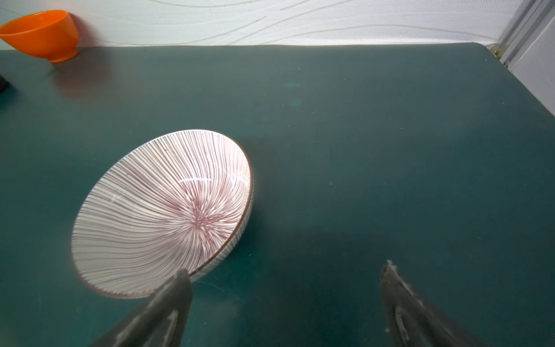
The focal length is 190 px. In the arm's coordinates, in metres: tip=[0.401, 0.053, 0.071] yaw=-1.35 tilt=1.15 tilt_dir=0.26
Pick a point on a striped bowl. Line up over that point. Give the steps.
Striped bowl: pixel (162, 210)
Spot straight below the gripper: (288, 300)
Error right in the image ≈ -0.118 m
Error up in the image ≈ 0.065 m
Image right, in the arm's axes = (cos(yaw), sin(yaw)) = (cos(-1.35), sin(-1.35)) = (0.219, -0.976)
Image up, in the arm's axes = (-sin(yaw), cos(yaw)) = (0.976, 0.219)
Move = error right × image right + error up × image up = -0.118 × (0.219, -0.976) + 0.065 × (0.976, 0.219) = (0.038, 0.129) m
Target = tip + move = (0.401, 0.053) + (0.038, 0.129) = (0.439, 0.182) m
Distance to move = √(0.038² + 0.129²) = 0.134 m
Lined up to begin with (within 0.02 m)? 0.134 ≥ 0.02, so no
